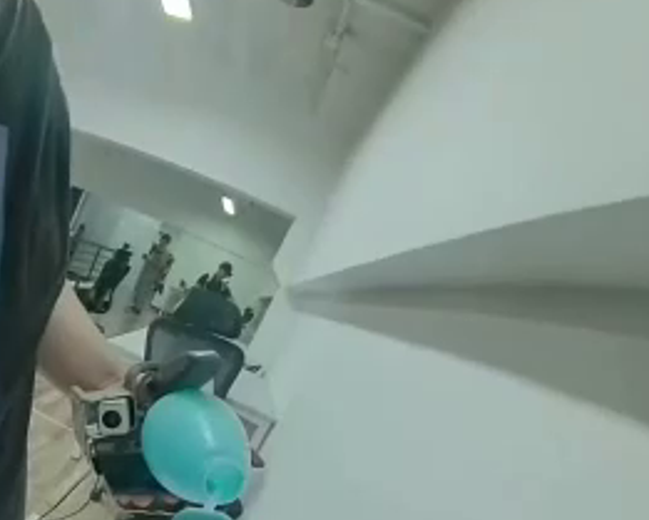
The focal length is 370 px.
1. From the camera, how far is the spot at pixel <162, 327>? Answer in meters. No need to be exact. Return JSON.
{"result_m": 1.46}
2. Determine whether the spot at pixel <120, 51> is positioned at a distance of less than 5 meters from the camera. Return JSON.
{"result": true}
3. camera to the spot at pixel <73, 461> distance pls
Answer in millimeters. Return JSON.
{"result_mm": 1504}
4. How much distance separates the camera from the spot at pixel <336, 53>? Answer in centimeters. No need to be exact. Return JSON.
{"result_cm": 274}
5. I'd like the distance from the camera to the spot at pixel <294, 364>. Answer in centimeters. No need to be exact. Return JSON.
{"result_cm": 209}
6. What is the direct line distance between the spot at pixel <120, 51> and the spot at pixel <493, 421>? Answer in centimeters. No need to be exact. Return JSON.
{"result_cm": 427}
